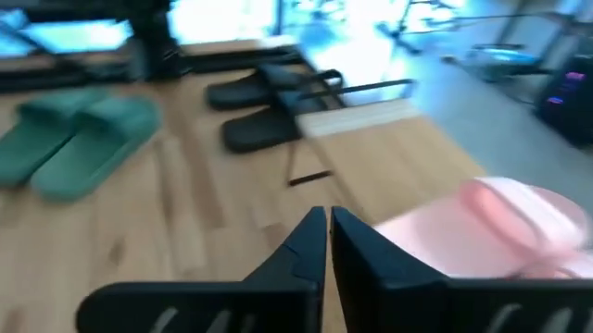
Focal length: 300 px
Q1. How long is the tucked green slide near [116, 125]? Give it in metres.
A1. About 0.245 meters.

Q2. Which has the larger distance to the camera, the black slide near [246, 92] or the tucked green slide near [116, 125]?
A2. Farther: the black slide

